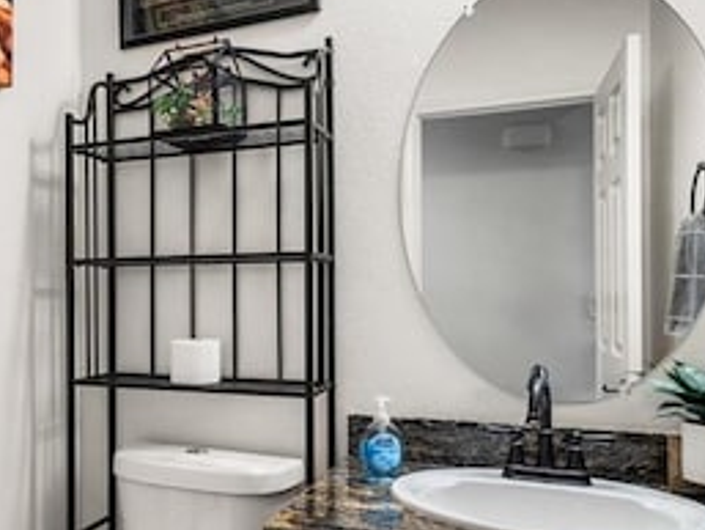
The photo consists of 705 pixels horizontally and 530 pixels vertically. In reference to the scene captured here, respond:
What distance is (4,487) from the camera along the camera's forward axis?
154cm

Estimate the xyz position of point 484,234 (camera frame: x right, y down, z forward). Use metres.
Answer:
(0.26, -0.06, 1.72)

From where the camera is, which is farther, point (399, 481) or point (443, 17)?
point (443, 17)

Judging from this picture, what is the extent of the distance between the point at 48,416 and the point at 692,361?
1429mm

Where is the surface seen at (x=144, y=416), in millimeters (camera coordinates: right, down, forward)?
(-559, 404, 1852)

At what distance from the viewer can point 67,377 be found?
1.79 m

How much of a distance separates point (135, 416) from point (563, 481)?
1018mm

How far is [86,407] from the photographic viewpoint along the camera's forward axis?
186cm

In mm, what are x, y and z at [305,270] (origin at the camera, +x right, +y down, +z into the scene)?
(-128, 16, 1778)

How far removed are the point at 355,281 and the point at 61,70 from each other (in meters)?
0.96

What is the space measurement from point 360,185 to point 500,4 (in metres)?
0.47

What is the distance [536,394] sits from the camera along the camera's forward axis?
1.59 m

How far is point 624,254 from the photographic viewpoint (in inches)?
65.8

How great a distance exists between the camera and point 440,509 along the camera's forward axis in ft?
4.42

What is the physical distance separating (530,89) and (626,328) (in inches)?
21.1

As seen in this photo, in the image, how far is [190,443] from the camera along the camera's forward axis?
182 cm

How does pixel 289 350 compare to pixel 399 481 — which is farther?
pixel 289 350

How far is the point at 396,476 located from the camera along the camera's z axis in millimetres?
1582

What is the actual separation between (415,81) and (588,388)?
0.76 m

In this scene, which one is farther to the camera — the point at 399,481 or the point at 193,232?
the point at 193,232

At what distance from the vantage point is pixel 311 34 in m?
1.82
